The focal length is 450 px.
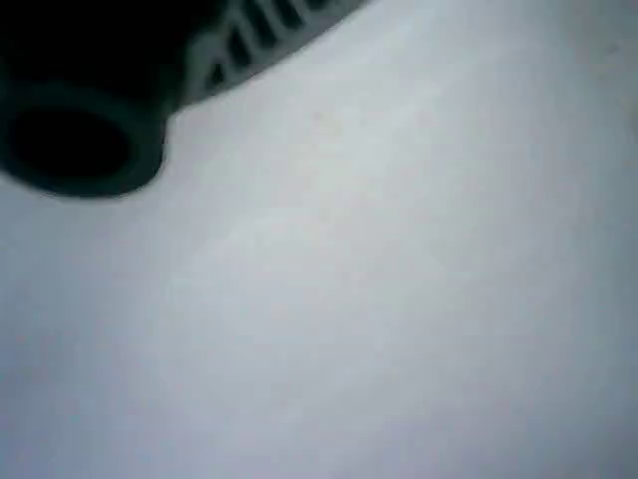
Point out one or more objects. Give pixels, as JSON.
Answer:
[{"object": "black sleeve", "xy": [75, 145]}]

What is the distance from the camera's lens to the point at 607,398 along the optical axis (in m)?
0.201
